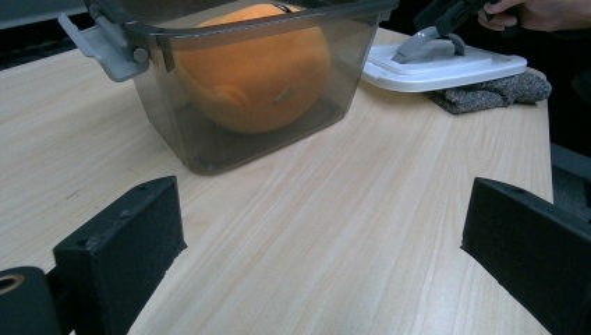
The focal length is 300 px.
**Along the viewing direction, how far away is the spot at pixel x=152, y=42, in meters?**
approximately 0.17 m

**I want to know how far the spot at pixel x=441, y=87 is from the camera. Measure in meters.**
approximately 0.37 m

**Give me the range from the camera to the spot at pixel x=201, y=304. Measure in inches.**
approximately 7 in

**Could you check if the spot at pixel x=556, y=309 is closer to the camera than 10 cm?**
yes

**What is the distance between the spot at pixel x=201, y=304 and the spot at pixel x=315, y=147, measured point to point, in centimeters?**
approximately 18 cm

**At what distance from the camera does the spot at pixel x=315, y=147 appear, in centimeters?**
approximately 31 cm

